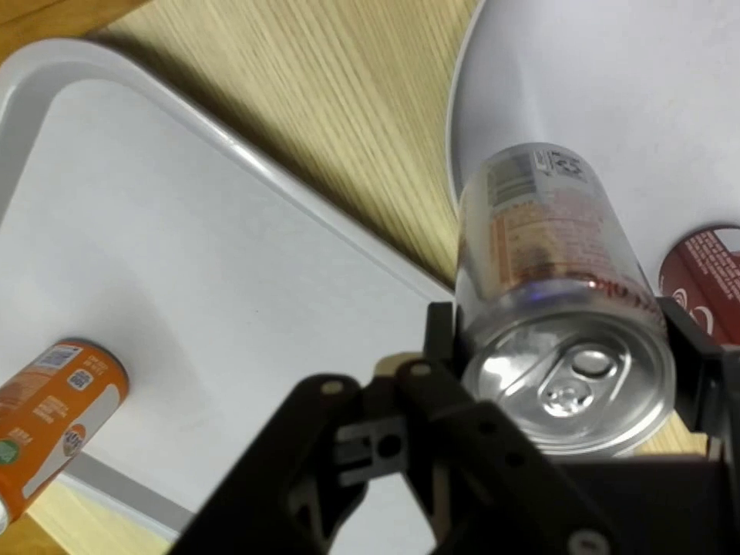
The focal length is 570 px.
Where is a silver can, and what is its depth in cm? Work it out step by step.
Location: (554, 223)
Endpoints: (456, 311), (650, 290)
Size in the image = √((650 − 456)² + (311 − 290)²) = 195 px
Actual size ≈ 4.9 cm
Depth = focal length × actual size ÷ size in the image = 570 × 4.9 ÷ 195 = 14.3 cm
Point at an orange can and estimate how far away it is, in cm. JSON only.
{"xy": [42, 426], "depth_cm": 30.7}
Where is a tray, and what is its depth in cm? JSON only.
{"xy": [197, 216], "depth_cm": 31.4}
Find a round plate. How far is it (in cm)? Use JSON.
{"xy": [667, 85], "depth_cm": 26.0}
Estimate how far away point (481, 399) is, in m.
0.140
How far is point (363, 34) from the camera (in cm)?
26.4
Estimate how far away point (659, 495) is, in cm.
9.0
